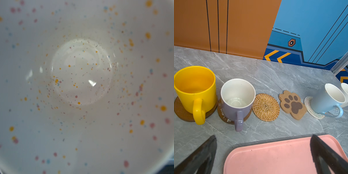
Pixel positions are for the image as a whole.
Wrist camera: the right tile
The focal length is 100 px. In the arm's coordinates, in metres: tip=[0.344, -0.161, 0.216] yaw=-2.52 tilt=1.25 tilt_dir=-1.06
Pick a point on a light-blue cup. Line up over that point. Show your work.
Light-blue cup: pixel (327, 99)
Where the gripper would land: (235, 168)
Offset right in the picture ≈ 0.275 m
Offset up in the picture ≈ 0.178 m
Picture right, in the arm's axes = (cos(yaw), sin(yaw)) = (cos(-2.52), sin(-2.52)) = (-0.813, -0.582)
Picture up, in the arm's axes = (-sin(yaw), cos(yaw)) = (0.582, -0.813)
Move = offset right * picture right + offset up * picture up = 0.275 * (-0.813, -0.582) + 0.178 * (0.582, -0.813) = (-0.120, -0.305) m
Target = tip + move = (0.344, -0.161) + (-0.120, -0.305) = (0.224, -0.466) m
Distance to move = sqrt((-0.120)^2 + (-0.305)^2) = 0.328 m
Lined up already (within 0.02 m)? 0.328 >= 0.02, so no
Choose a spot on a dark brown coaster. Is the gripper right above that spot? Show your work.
Dark brown coaster: pixel (180, 112)
Where the gripper would land: (235, 168)
Offset right in the picture ≈ -0.164 m
Offset up in the picture ≈ 0.105 m
Picture right, in the arm's axes = (cos(yaw), sin(yaw)) = (cos(-2.52), sin(-2.52)) = (-0.813, -0.582)
Picture up, in the arm's axes = (-sin(yaw), cos(yaw)) = (0.582, -0.813)
Move = offset right * picture right + offset up * picture up = -0.164 * (-0.813, -0.582) + 0.105 * (0.582, -0.813) = (0.194, 0.010) m
Target = tip + move = (0.344, -0.161) + (0.194, 0.010) = (0.538, -0.151) m
Distance to move = sqrt(0.194^2 + 0.010^2) = 0.194 m
Lined up (within 0.02 m)? 0.194 >= 0.02, so no
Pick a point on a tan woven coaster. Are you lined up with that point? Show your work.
Tan woven coaster: pixel (266, 107)
Where the gripper would land: (235, 168)
Offset right in the picture ≈ 0.076 m
Offset up in the picture ≈ 0.165 m
Picture right, in the arm's axes = (cos(yaw), sin(yaw)) = (cos(-2.52), sin(-2.52)) = (-0.813, -0.582)
Picture up, in the arm's axes = (-sin(yaw), cos(yaw)) = (0.582, -0.813)
Move = offset right * picture right + offset up * picture up = 0.076 * (-0.813, -0.582) + 0.165 * (0.582, -0.813) = (0.034, -0.178) m
Target = tip + move = (0.344, -0.161) + (0.034, -0.178) = (0.378, -0.339) m
Distance to move = sqrt(0.034^2 + (-0.178)^2) = 0.181 m
Lined up (within 0.02 m)? 0.181 >= 0.02, so no
